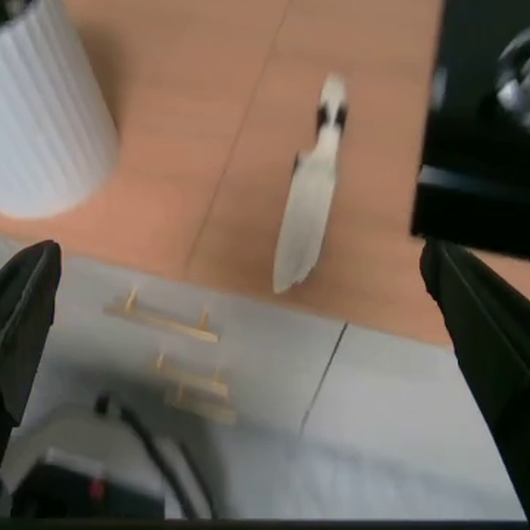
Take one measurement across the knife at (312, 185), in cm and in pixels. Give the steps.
Actual span ~ 4.1 cm
Edges: (292, 181), (335, 190)
Apparent span = sqrt((335 - 292)**2 + (190 - 181)**2) = 44 px
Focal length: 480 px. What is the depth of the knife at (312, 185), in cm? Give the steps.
Distance from the camera = focal length * actual span / apparent span = 480 * 4.1 / 44 = 44.7 cm
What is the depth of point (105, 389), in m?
1.22
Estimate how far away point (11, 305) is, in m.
0.10
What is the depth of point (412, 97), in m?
0.50
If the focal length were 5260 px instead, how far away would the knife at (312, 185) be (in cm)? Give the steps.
Distance from the camera = focal length * actual span / apparent span = 5260 * 4.1 / 44 = 490.1 cm
